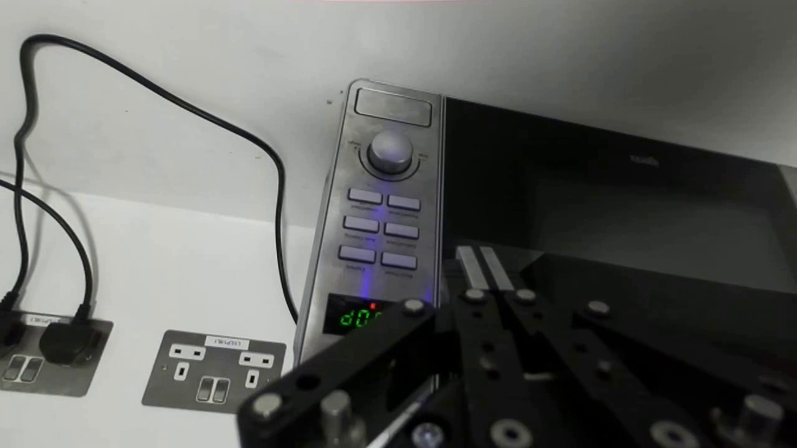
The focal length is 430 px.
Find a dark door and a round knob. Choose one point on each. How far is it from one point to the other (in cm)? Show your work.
Dark door: at (591, 205), depth ≈ 32.7 cm
Round knob: at (390, 151), depth ≈ 29.6 cm
Gap in the image plane ≈ 15.9 cm
Depth gap = 32.7 − 29.6 = 3.1 cm
Straight-line distance = √(gap in the image plane² + depth gap²) = √(15.9² + 3.1²) = 16.2 cm
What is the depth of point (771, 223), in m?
0.357
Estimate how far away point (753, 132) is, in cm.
37.8
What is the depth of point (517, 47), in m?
0.322
